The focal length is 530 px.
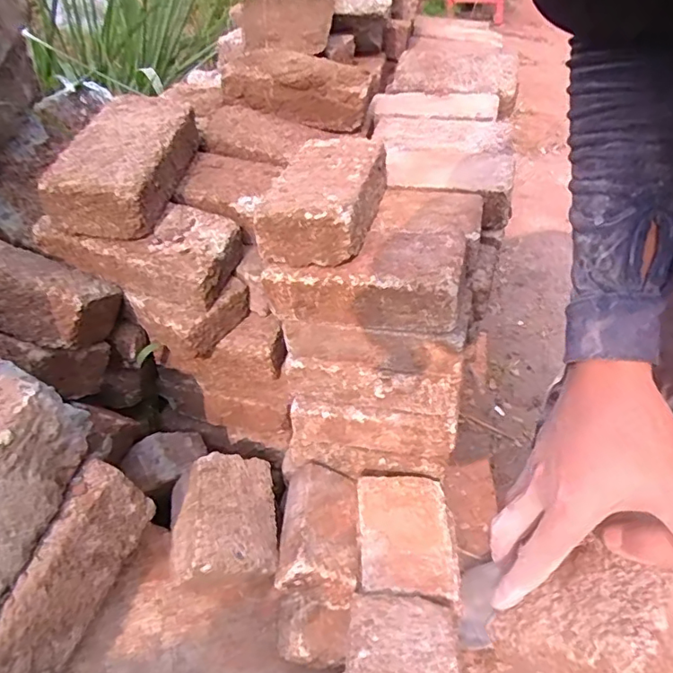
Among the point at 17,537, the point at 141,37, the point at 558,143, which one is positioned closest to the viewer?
the point at 17,537

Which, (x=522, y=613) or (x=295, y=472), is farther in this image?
(x=295, y=472)

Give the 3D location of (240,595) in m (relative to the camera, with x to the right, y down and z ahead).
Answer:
(-0.118, 0.320, 0.654)

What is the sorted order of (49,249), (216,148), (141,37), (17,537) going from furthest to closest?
(141,37)
(216,148)
(49,249)
(17,537)

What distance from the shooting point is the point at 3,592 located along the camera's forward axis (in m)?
0.409

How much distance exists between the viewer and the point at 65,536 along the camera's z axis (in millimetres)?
451

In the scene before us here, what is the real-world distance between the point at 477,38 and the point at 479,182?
31.14 inches

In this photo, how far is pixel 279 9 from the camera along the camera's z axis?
30.10 inches

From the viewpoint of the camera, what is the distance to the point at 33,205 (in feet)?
2.536

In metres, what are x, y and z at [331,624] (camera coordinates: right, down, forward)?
(-0.006, 0.346, 0.636)

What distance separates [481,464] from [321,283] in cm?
66.7

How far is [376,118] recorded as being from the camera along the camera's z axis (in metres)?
0.852

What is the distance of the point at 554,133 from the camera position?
234.3 cm

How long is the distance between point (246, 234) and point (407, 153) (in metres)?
0.276

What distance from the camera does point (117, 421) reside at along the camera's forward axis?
1.976 ft

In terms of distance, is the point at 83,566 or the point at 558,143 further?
the point at 558,143

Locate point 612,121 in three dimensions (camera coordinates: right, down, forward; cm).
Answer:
(16.6, -12.9, 31.7)

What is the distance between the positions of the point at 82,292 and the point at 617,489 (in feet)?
1.624

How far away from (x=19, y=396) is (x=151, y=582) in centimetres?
30.1

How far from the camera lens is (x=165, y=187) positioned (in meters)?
0.610

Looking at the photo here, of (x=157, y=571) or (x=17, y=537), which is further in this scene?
(x=157, y=571)

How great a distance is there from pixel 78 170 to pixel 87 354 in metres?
0.193

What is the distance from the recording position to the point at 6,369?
443mm
